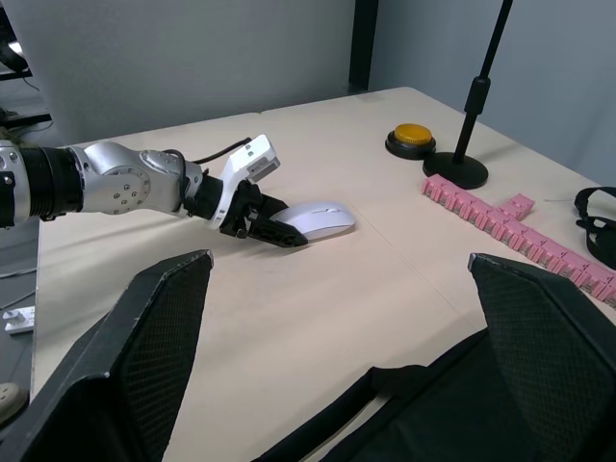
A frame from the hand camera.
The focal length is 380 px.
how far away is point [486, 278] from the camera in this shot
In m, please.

Roughly 0.094 meters.

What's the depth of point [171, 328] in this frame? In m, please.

Roughly 0.075 meters.

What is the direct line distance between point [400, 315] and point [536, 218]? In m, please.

Roughly 0.282 meters.

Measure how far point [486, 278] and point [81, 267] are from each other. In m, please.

Roughly 0.421 meters.

